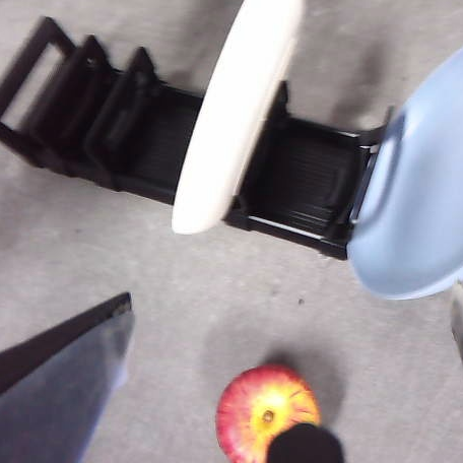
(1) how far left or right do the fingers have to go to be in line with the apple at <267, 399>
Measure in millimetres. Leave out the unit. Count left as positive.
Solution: 19
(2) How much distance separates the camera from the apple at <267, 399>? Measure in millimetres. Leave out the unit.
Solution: 304
